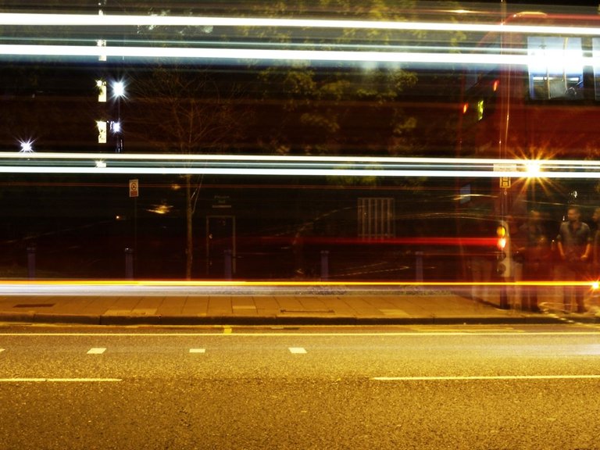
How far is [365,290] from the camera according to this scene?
52.9 feet

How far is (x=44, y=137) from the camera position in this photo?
55.1ft

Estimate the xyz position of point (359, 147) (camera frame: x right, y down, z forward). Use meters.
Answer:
(1.39, -1.80, 15.86)

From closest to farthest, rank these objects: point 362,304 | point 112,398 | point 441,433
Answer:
point 441,433 → point 112,398 → point 362,304

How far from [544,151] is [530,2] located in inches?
189

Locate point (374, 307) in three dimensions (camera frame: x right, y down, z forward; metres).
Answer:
(1.47, 1.63, 13.52)

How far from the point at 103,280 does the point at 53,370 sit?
7513mm

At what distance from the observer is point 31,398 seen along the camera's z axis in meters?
6.35

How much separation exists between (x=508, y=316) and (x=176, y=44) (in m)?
10.1

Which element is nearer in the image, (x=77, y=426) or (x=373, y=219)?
(x=77, y=426)

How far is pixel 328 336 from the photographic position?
10.7 metres

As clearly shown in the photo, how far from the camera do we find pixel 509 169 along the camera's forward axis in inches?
518

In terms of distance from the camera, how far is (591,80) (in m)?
13.3

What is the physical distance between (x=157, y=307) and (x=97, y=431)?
7.71 meters

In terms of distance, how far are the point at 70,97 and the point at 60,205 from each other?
16.6 feet

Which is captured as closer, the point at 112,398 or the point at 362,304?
the point at 112,398

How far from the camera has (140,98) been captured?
59.6 feet

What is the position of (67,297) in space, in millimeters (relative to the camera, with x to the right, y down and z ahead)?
(-4864, 1512, 14312)

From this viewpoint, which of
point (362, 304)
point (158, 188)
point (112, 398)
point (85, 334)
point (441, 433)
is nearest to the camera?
point (441, 433)

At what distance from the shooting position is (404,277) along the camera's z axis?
17.3 meters

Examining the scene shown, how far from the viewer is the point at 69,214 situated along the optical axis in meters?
15.3

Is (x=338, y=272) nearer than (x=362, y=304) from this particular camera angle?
No

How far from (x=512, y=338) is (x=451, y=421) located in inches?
205
